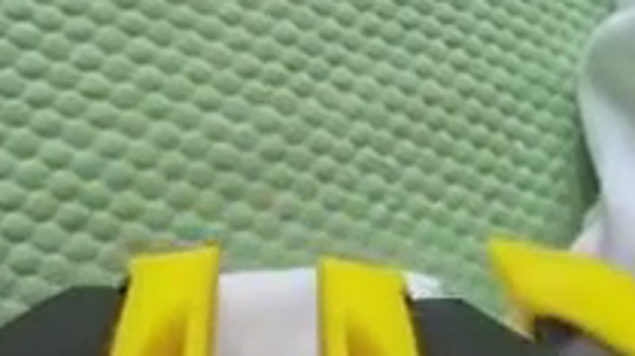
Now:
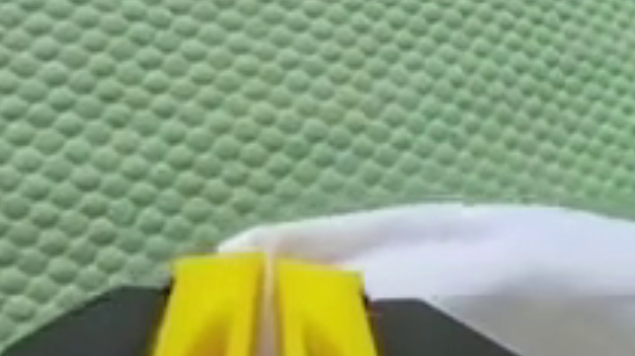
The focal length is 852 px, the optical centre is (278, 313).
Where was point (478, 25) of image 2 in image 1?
[422, 41]
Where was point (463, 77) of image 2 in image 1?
[401, 100]
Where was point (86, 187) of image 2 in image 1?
out of view
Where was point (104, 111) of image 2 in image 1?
out of view
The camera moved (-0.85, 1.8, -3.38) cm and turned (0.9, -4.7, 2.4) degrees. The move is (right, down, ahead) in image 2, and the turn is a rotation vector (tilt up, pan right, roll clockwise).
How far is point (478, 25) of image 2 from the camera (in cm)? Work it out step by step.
Match in image 1: (422, 41)
Lens distortion: too large to triangulate
Estimated depth ≈ 26.8 cm
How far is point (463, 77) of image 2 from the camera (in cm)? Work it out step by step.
Match in image 1: (401, 100)
Lens distortion: too large to triangulate
Estimated depth ≈ 26.5 cm
